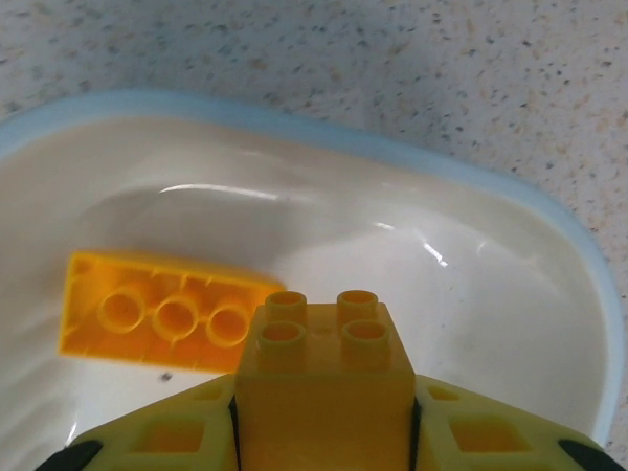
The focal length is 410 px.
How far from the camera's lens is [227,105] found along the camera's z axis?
0.088 metres

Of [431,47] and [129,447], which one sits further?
[431,47]

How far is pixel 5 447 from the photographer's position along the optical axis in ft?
0.462

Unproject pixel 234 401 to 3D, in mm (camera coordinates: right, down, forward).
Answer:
(-15, 31, 76)

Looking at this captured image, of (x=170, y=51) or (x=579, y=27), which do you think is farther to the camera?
(x=579, y=27)

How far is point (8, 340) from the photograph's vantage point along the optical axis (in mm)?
127

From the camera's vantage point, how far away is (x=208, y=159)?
0.455 ft

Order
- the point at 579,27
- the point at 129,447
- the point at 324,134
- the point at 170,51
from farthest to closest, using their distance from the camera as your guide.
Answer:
the point at 579,27
the point at 170,51
the point at 324,134
the point at 129,447

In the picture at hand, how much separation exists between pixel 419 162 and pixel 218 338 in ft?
0.260

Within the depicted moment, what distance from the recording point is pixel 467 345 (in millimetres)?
162

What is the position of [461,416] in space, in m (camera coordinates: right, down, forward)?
(0.025, 0.031, 0.069)

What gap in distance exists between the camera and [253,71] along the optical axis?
141mm

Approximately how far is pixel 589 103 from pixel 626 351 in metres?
0.110

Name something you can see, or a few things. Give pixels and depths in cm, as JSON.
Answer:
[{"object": "white squarish tub", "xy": [602, 293], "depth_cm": 10.0}, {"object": "yellow-orange four-stud plastic brick", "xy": [324, 351], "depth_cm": 8.1}]

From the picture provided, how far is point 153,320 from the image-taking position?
0.403 ft

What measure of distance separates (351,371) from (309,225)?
0.259 feet

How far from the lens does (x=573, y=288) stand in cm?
10.3

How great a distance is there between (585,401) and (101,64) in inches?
6.91
